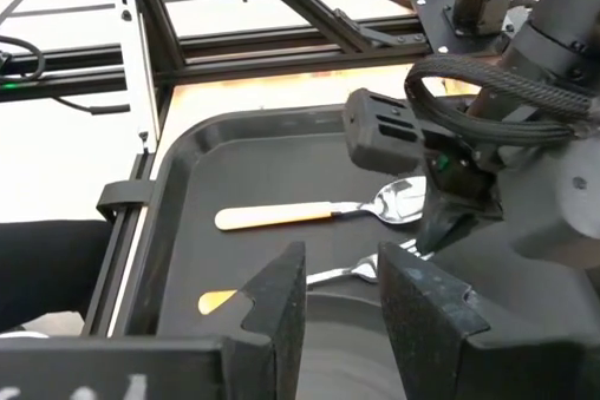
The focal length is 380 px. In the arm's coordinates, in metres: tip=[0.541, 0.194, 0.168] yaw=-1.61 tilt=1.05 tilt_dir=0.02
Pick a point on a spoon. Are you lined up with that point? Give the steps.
Spoon: at (396, 205)
Spot straight below the gripper: (353, 387)
Gap right in the image ~ 0.044 m
Gap up in the image ~ 0.136 m
Image right, in the arm's axes = (cos(yaw), sin(yaw)) = (cos(-1.61), sin(-1.61)) = (-0.039, -0.999)
Image up, in the arm's axes = (-sin(yaw), cos(yaw)) = (0.999, -0.039)
Move = gap right * image right + gap up * image up = 0.044 * (-0.039, -0.999) + 0.136 * (0.999, -0.039) = (0.134, -0.049) m
New position = tip + move = (0.541, 0.194) + (0.134, -0.049) = (0.675, 0.145) m
Length of the move = sqrt(0.134**2 + (-0.049)**2) = 0.143 m
Lined up (within 0.02 m)? 0.143 >= 0.02, so no
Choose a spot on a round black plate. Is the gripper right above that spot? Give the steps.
Round black plate: at (349, 366)
Spot straight below the gripper: (353, 387)
Gap right in the image ~ -0.001 m
Gap up in the image ~ 0.012 m
Image right, in the arm's axes = (cos(yaw), sin(yaw)) = (cos(-1.61), sin(-1.61)) = (-0.039, -0.999)
Image up, in the arm's axes = (-sin(yaw), cos(yaw)) = (0.999, -0.039)
Move = gap right * image right + gap up * image up = -0.001 * (-0.039, -0.999) + 0.012 * (0.999, -0.039) = (0.012, 0.001) m
New position = tip + move = (0.541, 0.194) + (0.012, 0.001) = (0.553, 0.195) m
Length of the move = sqrt(0.012**2 + 0.001**2) = 0.012 m
Lined up (within 0.02 m)? 0.012 < 0.02, so yes
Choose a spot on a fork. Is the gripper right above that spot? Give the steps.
Fork: at (364, 269)
Spot straight below the gripper: (353, 387)
Gap right in the image ~ 0.013 m
Gap up in the image ~ 0.081 m
Image right, in the arm's axes = (cos(yaw), sin(yaw)) = (cos(-1.61), sin(-1.61)) = (-0.039, -0.999)
Image up, in the arm's axes = (-sin(yaw), cos(yaw)) = (0.999, -0.039)
Move = gap right * image right + gap up * image up = 0.013 * (-0.039, -0.999) + 0.081 * (0.999, -0.039) = (0.080, -0.016) m
New position = tip + move = (0.541, 0.194) + (0.080, -0.016) = (0.621, 0.178) m
Length of the move = sqrt(0.080**2 + (-0.016)**2) = 0.082 m
Lined up (within 0.02 m)? 0.082 >= 0.02, so no
